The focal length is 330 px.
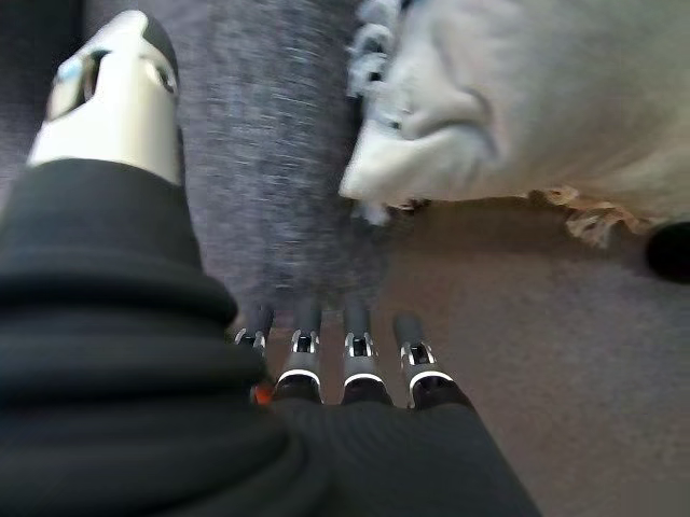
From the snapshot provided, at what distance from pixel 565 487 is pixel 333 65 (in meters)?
0.560

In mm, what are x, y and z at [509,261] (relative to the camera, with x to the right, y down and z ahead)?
(261, 30, 464)

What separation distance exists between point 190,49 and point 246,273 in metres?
0.177

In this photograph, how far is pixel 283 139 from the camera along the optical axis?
22.3 centimetres

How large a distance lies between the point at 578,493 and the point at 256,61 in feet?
1.948

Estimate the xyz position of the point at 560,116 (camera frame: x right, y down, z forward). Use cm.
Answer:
(13.6, -6.9, 19.2)

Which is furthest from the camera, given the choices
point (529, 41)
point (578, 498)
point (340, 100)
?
point (578, 498)

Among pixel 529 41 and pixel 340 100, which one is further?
pixel 340 100

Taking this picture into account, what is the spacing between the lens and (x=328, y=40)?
0.221m

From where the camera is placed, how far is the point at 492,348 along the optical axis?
48.6 centimetres

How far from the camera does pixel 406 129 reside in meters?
0.191

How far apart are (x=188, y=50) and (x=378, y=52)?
151 millimetres

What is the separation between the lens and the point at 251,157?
0.230 meters

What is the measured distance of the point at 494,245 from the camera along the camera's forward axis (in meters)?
0.477

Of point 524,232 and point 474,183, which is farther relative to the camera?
point 524,232

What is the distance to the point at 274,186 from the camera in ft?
0.751

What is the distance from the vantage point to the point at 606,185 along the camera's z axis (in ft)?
0.902

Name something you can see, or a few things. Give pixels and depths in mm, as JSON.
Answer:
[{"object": "cushion", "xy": [539, 96], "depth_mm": 182}]
